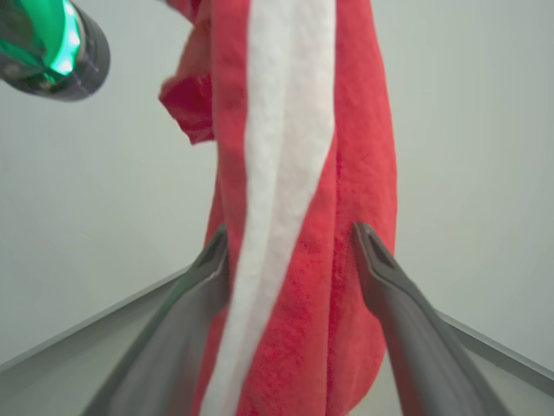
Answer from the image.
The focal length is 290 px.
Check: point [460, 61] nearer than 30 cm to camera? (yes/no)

No.

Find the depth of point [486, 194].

51.1 cm.

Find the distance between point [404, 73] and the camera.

53.3 cm.

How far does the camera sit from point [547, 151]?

43.1 cm.

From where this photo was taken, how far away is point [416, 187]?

59.3 cm.

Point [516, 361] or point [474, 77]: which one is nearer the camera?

Point [474, 77].

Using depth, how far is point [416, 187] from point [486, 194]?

12.5 cm.

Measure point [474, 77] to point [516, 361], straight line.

57.8 cm.

